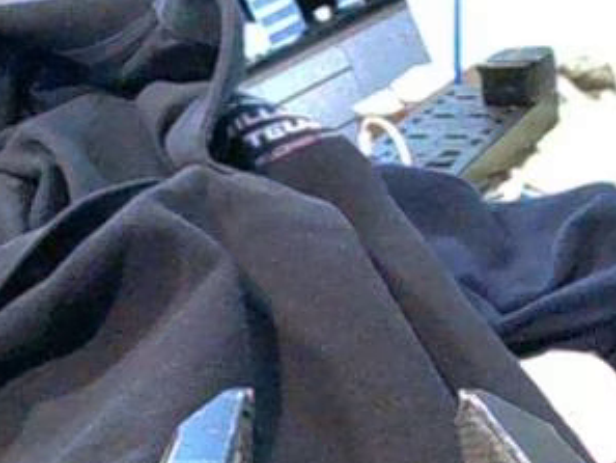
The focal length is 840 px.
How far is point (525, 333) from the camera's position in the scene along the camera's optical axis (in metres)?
0.307

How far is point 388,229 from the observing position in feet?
0.754

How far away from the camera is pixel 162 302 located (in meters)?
0.203

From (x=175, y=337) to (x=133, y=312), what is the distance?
0.070ft

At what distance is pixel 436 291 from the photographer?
0.217 metres

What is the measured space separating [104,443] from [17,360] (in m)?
0.048

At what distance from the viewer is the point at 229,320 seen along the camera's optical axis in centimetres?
18.9

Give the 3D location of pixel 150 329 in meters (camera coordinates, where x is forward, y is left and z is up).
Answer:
(0.203, 0.038, -0.024)

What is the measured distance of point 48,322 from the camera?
8.09 inches

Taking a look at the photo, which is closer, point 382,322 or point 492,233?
point 382,322

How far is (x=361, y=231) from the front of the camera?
0.750 feet

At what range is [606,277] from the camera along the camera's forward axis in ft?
1.010

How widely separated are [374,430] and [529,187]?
37.8 centimetres

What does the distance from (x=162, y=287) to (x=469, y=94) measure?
49.8cm

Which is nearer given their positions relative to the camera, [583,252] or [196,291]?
[196,291]

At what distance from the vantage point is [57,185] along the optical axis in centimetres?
27.6

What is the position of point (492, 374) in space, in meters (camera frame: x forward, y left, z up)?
(0.203, -0.044, -0.034)

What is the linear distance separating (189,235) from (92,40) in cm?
19.3

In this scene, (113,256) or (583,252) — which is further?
(583,252)

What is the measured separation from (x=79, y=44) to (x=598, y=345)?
9.52 inches

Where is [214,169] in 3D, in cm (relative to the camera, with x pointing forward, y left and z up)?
(22.8, 2.5, 1.6)
